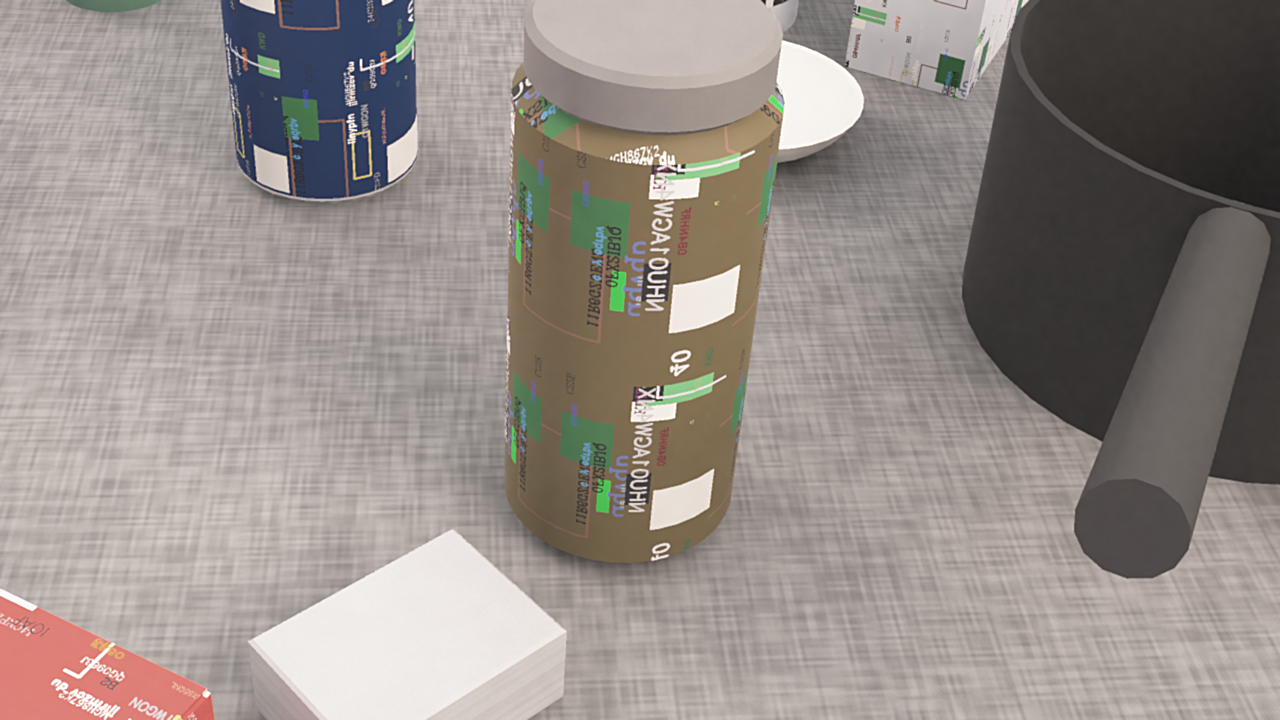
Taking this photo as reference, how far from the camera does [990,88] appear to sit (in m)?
0.688

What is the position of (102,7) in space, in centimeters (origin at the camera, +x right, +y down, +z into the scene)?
(-22.6, -14.8, 68.8)

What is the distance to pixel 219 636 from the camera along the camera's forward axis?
1.400 feet

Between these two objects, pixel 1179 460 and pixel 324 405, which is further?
pixel 324 405

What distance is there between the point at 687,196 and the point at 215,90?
330 millimetres

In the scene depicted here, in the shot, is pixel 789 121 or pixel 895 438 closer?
pixel 895 438

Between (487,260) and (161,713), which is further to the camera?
(487,260)

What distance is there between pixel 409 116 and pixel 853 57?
0.672 ft

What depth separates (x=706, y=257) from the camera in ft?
1.278

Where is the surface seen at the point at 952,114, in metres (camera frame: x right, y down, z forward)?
(0.128, -0.100, 0.668)

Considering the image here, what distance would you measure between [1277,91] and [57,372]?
432mm

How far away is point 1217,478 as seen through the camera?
0.502 m

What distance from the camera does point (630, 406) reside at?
0.414m

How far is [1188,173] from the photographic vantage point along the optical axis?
24.39 inches

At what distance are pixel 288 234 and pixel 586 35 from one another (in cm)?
22.9

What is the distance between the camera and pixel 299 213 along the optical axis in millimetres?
581

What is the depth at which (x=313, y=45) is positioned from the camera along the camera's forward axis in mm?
543
